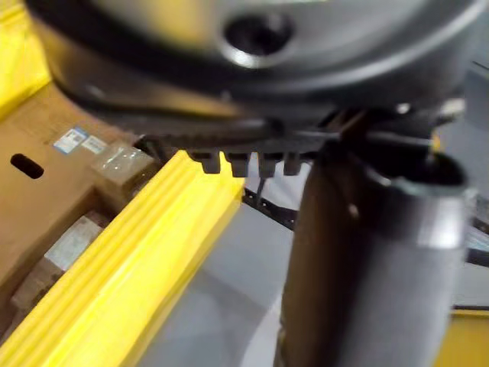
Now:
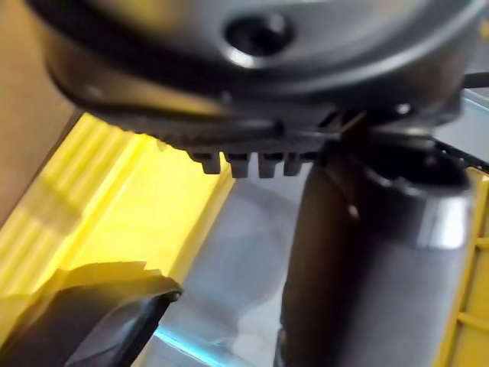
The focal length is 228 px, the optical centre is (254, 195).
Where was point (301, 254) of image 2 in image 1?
on the gripper
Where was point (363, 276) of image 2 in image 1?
on the gripper
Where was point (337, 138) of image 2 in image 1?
on the gripper
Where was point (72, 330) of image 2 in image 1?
out of view
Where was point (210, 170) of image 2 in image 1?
on the gripper
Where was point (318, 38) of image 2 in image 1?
moved
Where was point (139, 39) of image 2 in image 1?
on the gripper
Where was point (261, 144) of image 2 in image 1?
on the gripper
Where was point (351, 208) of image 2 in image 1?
on the gripper
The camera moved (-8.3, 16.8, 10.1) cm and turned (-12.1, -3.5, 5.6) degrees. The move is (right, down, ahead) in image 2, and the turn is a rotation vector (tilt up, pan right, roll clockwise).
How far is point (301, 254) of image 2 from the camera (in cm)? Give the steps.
Same point in image 1: it moves with the camera, so can't triangulate
Depth ≈ 6.2 cm
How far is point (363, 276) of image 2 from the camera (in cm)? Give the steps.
Same point in image 1: it moves with the camera, so can't triangulate
Depth ≈ 4.6 cm
